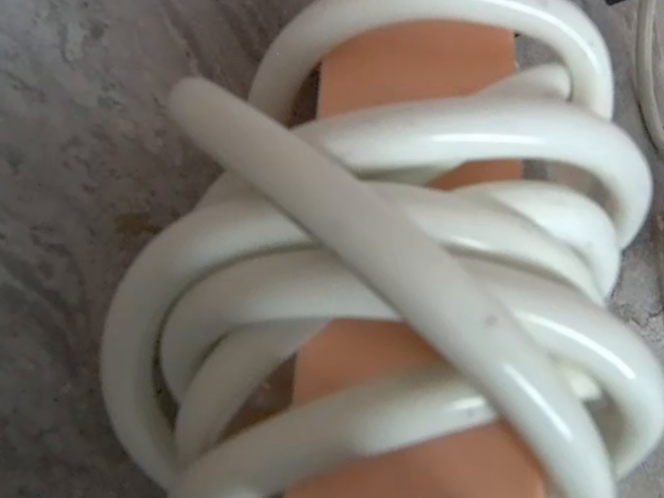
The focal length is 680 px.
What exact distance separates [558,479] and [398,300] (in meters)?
0.026

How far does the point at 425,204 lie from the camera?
0.248 ft

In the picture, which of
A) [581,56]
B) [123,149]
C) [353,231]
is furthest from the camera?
[123,149]

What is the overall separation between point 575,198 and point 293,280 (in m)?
0.037

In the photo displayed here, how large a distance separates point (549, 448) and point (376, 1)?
0.187ft

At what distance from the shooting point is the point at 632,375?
78mm

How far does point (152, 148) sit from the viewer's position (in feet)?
0.397

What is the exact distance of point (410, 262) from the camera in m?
0.069

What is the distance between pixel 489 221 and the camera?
77mm

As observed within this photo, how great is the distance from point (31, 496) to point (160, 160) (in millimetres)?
52

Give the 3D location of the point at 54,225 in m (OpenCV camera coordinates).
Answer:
(-0.041, -0.004, 0.109)

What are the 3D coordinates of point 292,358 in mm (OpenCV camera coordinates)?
(-4, 12, 82)

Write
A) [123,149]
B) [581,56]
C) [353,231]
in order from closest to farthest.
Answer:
[353,231]
[581,56]
[123,149]

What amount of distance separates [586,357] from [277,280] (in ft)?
0.118

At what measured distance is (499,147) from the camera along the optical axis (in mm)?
81

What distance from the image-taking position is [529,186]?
0.268ft

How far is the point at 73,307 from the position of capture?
111mm

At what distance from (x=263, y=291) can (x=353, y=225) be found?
14 mm

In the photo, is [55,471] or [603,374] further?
[55,471]

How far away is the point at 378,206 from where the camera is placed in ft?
0.232

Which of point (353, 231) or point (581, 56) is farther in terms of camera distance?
point (581, 56)

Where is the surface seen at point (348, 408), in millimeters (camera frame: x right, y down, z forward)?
(2, 16, 74)

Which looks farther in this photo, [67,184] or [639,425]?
[67,184]
